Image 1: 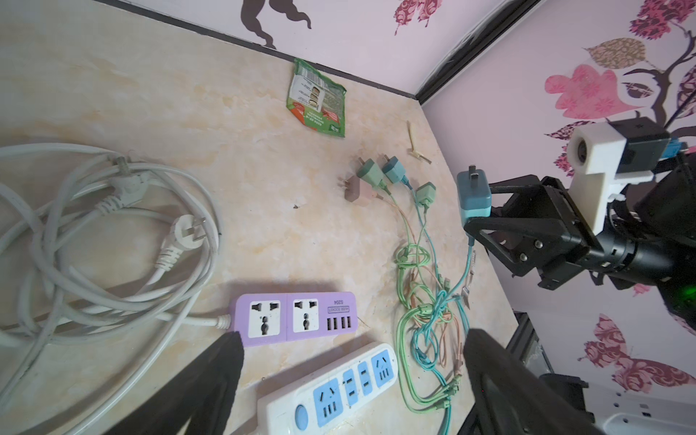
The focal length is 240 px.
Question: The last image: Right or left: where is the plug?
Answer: left

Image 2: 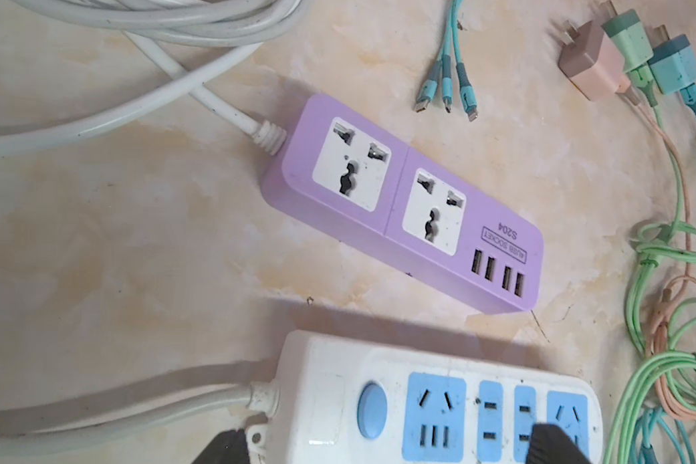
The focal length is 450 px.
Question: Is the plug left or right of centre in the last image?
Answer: right

